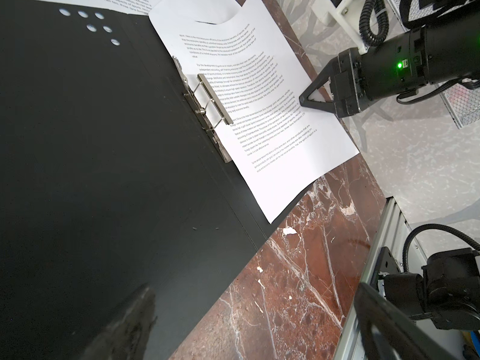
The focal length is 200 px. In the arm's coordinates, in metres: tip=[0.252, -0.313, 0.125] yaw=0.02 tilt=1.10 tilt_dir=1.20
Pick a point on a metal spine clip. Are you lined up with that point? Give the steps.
Metal spine clip: at (199, 110)
Going straight down, the gripper lands at: (173, 298)
Offset right in the image ≈ -0.006 m (measured parallel to the ground, though from here the point appears right of the landing spot)
Offset up in the image ≈ 0.194 m
Image right, in the arm's axes = (cos(yaw), sin(yaw)) = (cos(0.02), sin(0.02)) = (1.000, 0.020)
Image up, in the arm's axes = (-sin(yaw), cos(yaw)) = (-0.020, 1.000)
Move = offset right × image right + offset up × image up = -0.006 × (1.000, 0.020) + 0.194 × (-0.020, 1.000) = (-0.010, 0.194) m
New position = tip + move = (0.252, -0.313) + (-0.010, 0.194) = (0.242, -0.119) m
Length of the move = √((-0.010)² + 0.194²) = 0.194 m
Lined up (within 0.02 m)? 0.194 ≥ 0.02, so no
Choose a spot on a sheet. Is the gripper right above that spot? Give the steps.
Sheet: at (286, 143)
Going straight down, the gripper lands at: (173, 298)
Offset right in the image ≈ 0.148 m
Offset up in the image ≈ 0.218 m
Image right, in the arm's axes = (cos(yaw), sin(yaw)) = (cos(0.02), sin(0.02)) = (1.000, 0.020)
Image up, in the arm's axes = (-sin(yaw), cos(yaw)) = (-0.020, 1.000)
Move = offset right × image right + offset up × image up = 0.148 × (1.000, 0.020) + 0.218 × (-0.020, 1.000) = (0.144, 0.221) m
New position = tip + move = (0.252, -0.313) + (0.144, 0.221) = (0.396, -0.092) m
Length of the move = √(0.144² + 0.221²) = 0.264 m
Lined up (within 0.02 m)? 0.264 ≥ 0.02, so no
